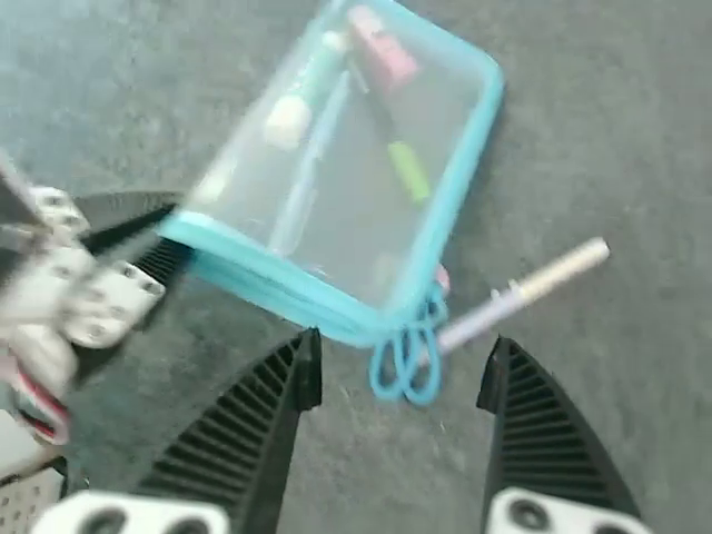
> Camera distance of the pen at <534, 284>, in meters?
0.314 m
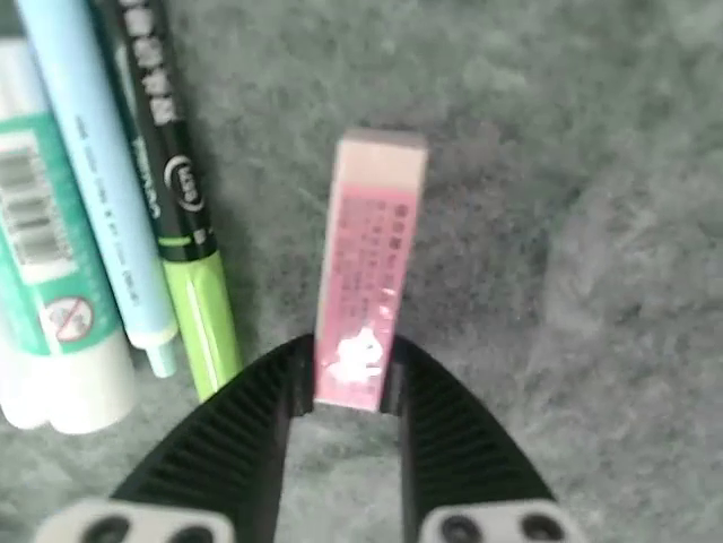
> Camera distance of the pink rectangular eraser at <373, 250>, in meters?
0.106 m
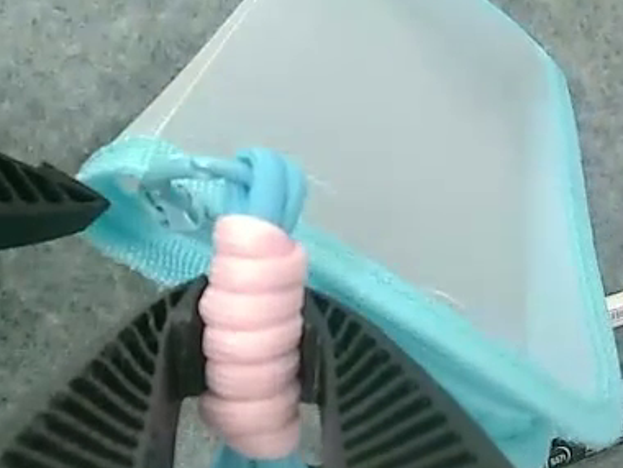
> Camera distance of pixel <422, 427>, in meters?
0.098 m
